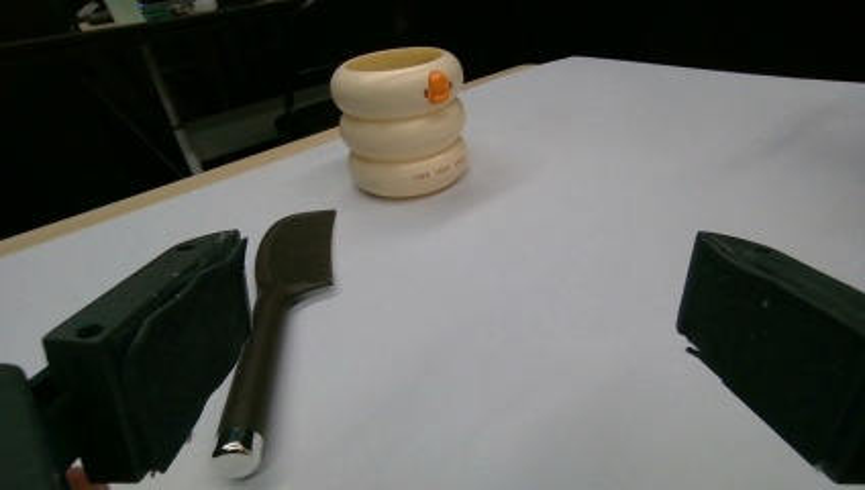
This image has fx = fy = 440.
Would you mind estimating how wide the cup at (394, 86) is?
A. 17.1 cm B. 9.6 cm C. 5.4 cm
B.
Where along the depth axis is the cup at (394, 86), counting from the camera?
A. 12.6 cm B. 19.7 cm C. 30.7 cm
C.
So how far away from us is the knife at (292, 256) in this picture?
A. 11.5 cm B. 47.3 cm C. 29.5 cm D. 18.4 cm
C.
